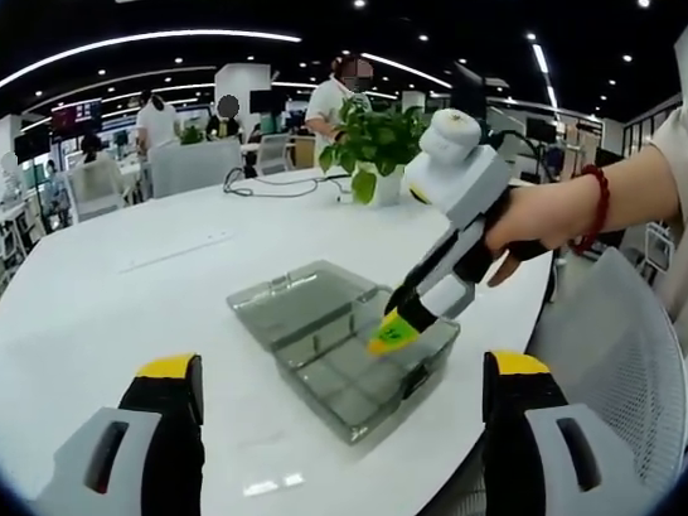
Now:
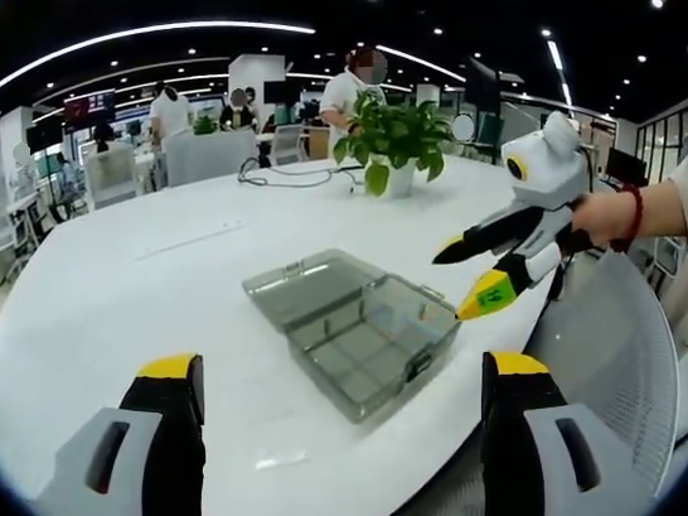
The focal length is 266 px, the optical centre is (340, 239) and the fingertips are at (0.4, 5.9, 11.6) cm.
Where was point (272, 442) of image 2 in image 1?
[262, 466]
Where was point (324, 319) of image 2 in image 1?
[313, 336]
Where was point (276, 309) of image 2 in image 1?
[262, 326]
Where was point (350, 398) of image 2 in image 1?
[342, 419]
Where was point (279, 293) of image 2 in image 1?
[265, 308]
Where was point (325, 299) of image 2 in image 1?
[314, 315]
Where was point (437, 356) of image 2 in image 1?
[434, 370]
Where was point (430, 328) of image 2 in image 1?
[425, 341]
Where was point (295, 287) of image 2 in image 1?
[282, 301]
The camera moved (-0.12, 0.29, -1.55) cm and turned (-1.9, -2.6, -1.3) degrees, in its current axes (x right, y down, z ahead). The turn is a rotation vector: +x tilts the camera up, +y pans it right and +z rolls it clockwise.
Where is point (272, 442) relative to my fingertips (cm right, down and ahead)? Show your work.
Same point in image 1: (262, 466)
Lens distortion: too large to triangulate
Depth by eye ~ 17.5 cm
Right of the camera ~ -5.9 cm
Down from the camera ~ 17.5 cm
Offset = (right, down, depth) - fingertips = (-5.9, 17.5, 17.5) - (0.4, 5.9, 11.6) = (-6.3, 11.6, 5.9) cm
Between the fingers? no
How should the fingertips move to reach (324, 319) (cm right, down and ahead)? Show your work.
Same point in image 1: (313, 336)
Lens distortion: small
With the camera's turn undone = (313, 336) rotated by (1.9, 2.6, 1.3) degrees = (323, 325)
Shift in y = 325 - 319 = 6 px, too small to triangulate
Depth by eye ~ 28.5 cm
Right of the camera ~ -1.8 cm
Down from the camera ~ 8.8 cm
Offset = (right, down, depth) - fingertips = (-1.8, 8.8, 28.5) - (0.4, 5.9, 11.6) = (-2.2, 2.9, 16.9) cm
Between the fingers? no
